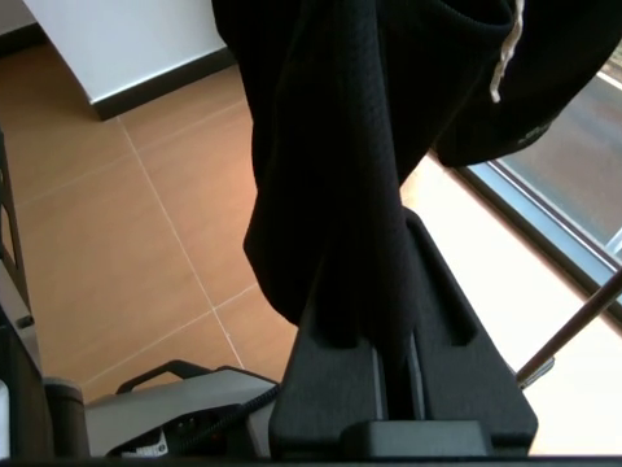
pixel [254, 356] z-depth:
1.200 m.
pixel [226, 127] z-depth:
1.710 m.
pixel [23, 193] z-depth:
1.645 m.
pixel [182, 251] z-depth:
1.425 m.
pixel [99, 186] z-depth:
1.625 m.
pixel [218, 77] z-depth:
1.897 m.
